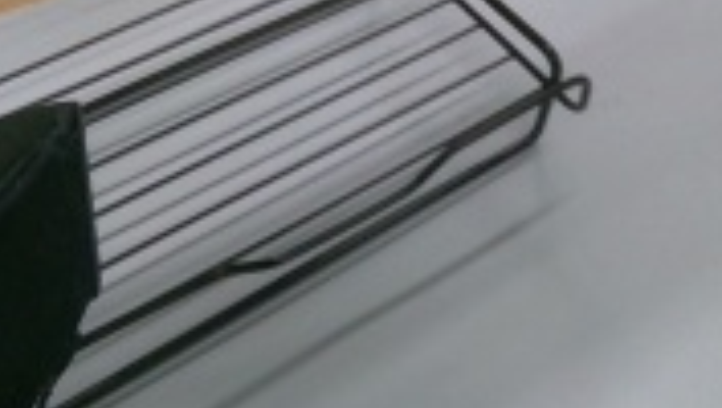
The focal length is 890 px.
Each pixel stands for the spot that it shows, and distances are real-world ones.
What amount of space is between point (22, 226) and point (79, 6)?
322 mm

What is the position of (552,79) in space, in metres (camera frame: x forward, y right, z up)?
(0.303, 0.066, 0.043)

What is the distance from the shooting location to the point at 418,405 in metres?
0.273

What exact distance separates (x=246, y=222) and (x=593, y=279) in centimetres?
11.9

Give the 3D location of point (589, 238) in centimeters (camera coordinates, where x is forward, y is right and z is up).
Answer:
(30.8, 7.9, -1.1)

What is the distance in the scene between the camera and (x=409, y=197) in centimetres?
31.7

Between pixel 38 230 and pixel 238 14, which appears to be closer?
pixel 38 230

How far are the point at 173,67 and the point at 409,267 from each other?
0.418 ft

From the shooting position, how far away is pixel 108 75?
349 mm

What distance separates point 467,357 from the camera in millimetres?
283

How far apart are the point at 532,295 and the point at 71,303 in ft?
0.736

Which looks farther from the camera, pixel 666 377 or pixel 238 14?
pixel 238 14

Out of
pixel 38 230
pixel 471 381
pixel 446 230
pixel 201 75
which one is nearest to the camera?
pixel 38 230

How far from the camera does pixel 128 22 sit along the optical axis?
366 mm

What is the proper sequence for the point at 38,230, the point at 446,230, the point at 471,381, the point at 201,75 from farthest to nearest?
1. the point at 201,75
2. the point at 446,230
3. the point at 471,381
4. the point at 38,230

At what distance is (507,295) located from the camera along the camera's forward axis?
294 millimetres

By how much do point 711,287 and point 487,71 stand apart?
0.118 metres

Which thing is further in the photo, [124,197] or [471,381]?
[124,197]

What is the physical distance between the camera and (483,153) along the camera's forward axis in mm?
328

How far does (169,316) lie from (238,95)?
0.314 ft

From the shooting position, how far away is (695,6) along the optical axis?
378mm

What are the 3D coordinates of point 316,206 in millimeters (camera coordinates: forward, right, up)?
(314, -16, 0)

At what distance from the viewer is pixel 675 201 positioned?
12.49 inches
